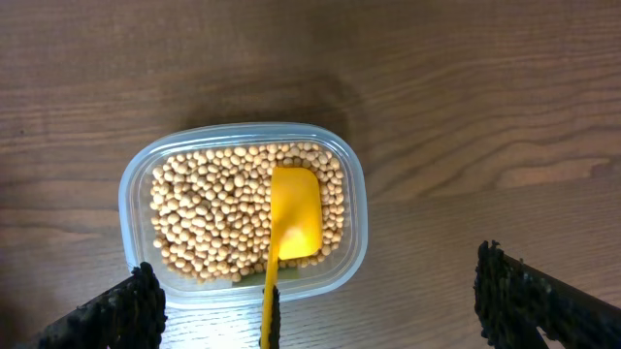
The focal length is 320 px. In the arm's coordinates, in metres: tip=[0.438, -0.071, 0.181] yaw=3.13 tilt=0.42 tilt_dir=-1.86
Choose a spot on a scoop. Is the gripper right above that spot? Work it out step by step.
Scoop: at (296, 200)
Spot straight below the gripper: (286, 222)
Error right in the image ≈ 0.007 m
Error up in the image ≈ 0.015 m
Image right, in the arm's axes = (cos(yaw), sin(yaw)) = (cos(3.13), sin(3.13)) = (-1.000, 0.012)
Image up, in the arm's axes = (-sin(yaw), cos(yaw)) = (-0.012, -1.000)
Move = error right × image right + error up × image up = 0.007 × (-1.000, 0.012) + 0.015 × (-0.012, -1.000) = (-0.007, -0.015) m
Goal = tip + move = (0.438, -0.071) + (-0.007, -0.015) = (0.431, -0.086) m
Length of the move = √((-0.007)² + (-0.015)²) = 0.017 m
Lined up (within 0.02 m)? 0.017 < 0.02, so yes
